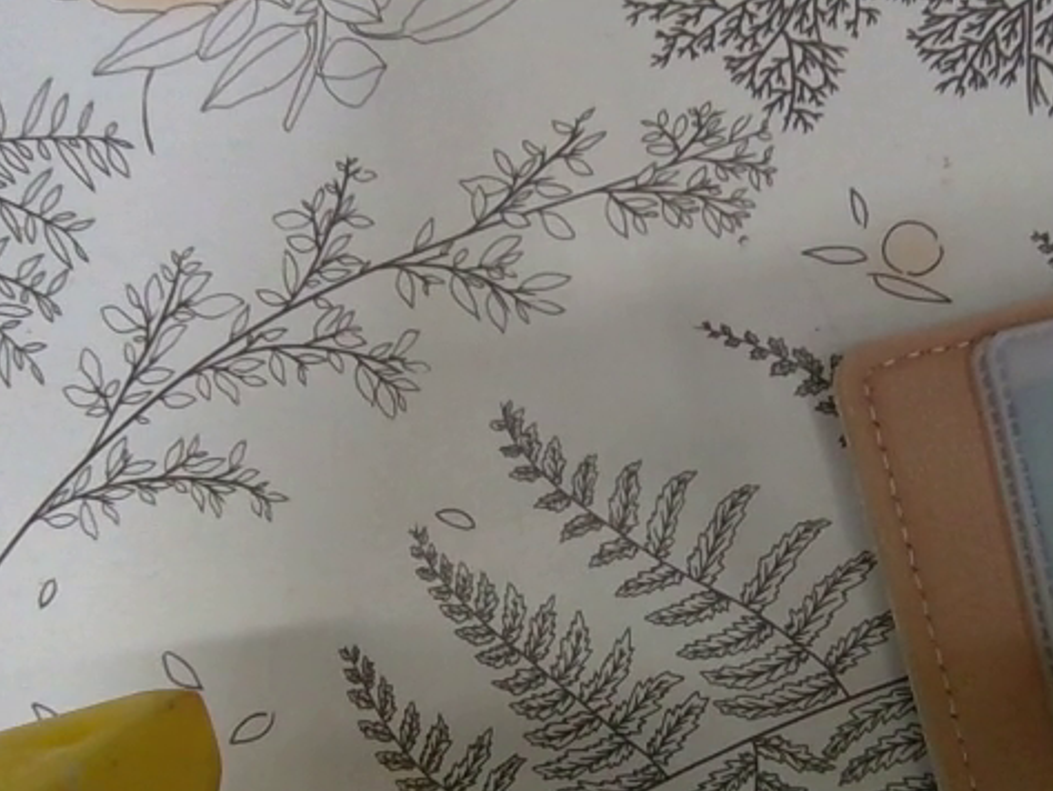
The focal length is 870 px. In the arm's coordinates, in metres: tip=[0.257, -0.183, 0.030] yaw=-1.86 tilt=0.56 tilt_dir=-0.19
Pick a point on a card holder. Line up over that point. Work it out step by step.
Card holder: pixel (998, 423)
Where the gripper would land: (650, 692)
Error right in the image ≈ 0.042 m
Error up in the image ≈ 0.032 m
Image right, in the arm's axes = (cos(yaw), sin(yaw)) = (cos(-1.86), sin(-1.86)) = (-0.285, -0.958)
Image up, in the arm's axes = (-sin(yaw), cos(yaw)) = (0.958, -0.285)
Move = error right × image right + error up × image up = 0.042 × (-0.285, -0.958) + 0.032 × (0.958, -0.285) = (0.019, -0.049) m
Goal = tip + move = (0.257, -0.183) + (0.019, -0.049) = (0.276, -0.232) m
Length of the move = √(0.019² + (-0.049)²) = 0.053 m
Lined up before the move (within 0.02 m)? 0.053 ≥ 0.02, so no
